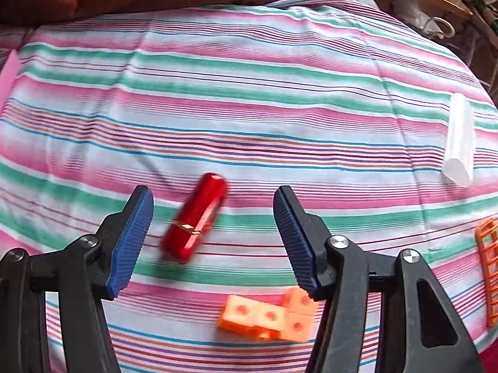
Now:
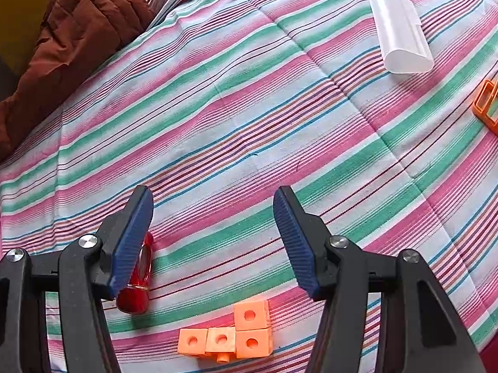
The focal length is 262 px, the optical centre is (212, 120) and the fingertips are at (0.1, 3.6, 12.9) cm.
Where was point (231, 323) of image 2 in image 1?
[280, 303]
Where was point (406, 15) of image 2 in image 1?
[470, 141]
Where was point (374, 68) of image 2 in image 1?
[434, 161]
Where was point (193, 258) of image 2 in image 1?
[258, 230]
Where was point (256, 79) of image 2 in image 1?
[357, 112]
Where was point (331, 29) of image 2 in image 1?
[418, 113]
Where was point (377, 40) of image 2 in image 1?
[444, 144]
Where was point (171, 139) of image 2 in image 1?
[271, 114]
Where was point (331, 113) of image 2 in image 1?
[399, 173]
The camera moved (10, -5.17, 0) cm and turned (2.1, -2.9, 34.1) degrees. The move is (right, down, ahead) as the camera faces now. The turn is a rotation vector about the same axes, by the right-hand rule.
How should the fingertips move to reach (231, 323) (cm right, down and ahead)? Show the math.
Same point in image 1: (280, 303)
Lens distortion: too large to triangulate
Estimated depth ≈ 13.8 cm
Right of the camera ≈ 1.3 cm
Down from the camera ≈ 13.8 cm
Offset = (right, down, depth) − fingertips = (1.3, 13.8, 13.8) − (0.1, 3.6, 12.9) = (1.2, 10.2, 0.9) cm
If I closed now, would that point be between the fingertips? no
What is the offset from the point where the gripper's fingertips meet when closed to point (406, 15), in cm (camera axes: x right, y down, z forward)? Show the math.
Same point in image 1: (470, 141)
Lens distortion: too large to triangulate
Estimated depth ≈ 19.0 cm
Right of the camera ≈ 19.2 cm
Down from the camera ≈ -10.4 cm
Offset = (right, down, depth) − fingertips = (19.2, -10.4, 19.0) − (0.1, 3.6, 12.9) = (19.1, -14.0, 6.1) cm
If I closed now, would that point be between the fingertips? no
